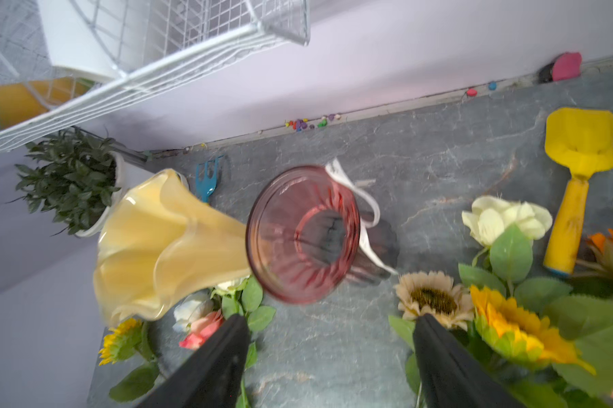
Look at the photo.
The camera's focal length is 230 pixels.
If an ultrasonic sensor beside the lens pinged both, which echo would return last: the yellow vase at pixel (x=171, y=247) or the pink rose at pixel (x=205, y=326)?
the pink rose
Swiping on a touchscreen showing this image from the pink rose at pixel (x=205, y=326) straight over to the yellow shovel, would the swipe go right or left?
right
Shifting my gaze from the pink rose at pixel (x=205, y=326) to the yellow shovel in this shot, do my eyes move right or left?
right
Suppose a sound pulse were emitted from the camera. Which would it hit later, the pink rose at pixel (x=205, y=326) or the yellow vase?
the pink rose
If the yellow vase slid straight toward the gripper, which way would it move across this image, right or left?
right
